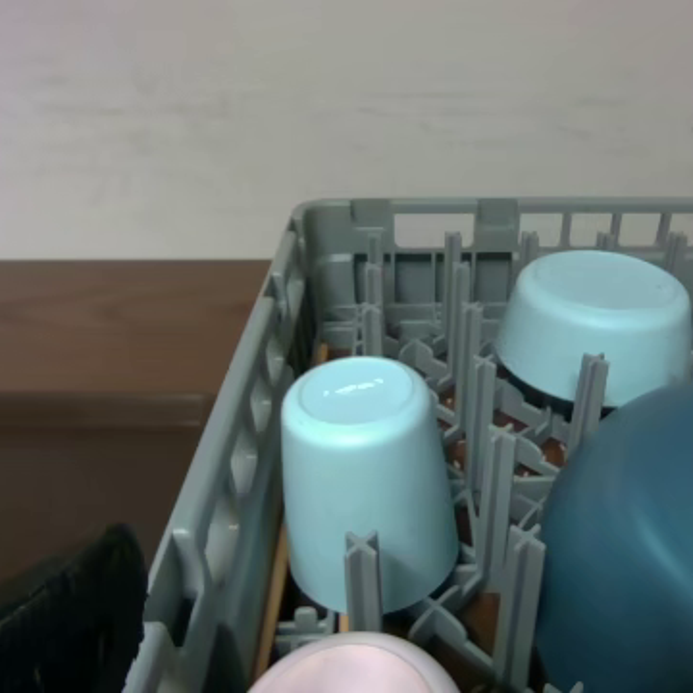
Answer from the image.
How far would the fingers have to move in a straight line to touch the cup at column 364, row 474? Measure in inches.

5.1 in

